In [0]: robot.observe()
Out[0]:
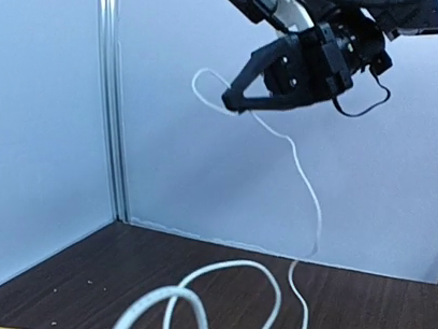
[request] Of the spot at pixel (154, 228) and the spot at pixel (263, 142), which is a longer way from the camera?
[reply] The spot at pixel (154, 228).
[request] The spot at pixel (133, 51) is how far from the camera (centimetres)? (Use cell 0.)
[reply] ~73.0 cm.
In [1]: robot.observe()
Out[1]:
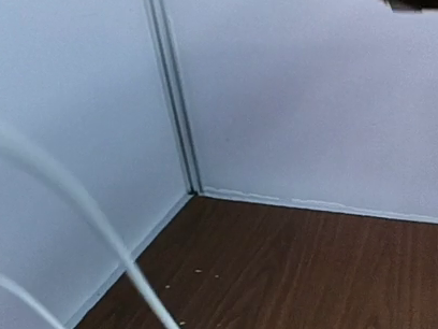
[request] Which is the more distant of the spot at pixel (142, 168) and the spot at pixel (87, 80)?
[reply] The spot at pixel (142, 168).
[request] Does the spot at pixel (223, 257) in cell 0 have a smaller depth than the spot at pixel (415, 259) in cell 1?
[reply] No.
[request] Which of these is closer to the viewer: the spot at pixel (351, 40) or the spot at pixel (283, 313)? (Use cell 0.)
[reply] The spot at pixel (351, 40).
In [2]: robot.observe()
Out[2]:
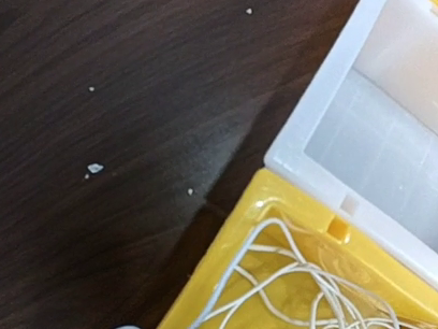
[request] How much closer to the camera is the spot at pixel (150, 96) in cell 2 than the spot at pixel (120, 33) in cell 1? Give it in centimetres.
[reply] 41.4 cm.
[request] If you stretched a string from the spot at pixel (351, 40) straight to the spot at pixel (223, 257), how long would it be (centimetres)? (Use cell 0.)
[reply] ~42.5 cm.
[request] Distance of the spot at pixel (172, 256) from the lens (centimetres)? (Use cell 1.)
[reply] ~63.4 cm.
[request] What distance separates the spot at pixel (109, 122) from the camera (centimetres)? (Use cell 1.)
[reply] ~61.3 cm.
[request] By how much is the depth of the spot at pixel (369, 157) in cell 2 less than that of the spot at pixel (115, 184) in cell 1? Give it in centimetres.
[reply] 42.0 cm.
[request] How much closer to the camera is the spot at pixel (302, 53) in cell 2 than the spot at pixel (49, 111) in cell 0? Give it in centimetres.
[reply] 40.7 cm.
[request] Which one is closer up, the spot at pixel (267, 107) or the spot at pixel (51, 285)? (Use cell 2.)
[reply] The spot at pixel (51, 285).
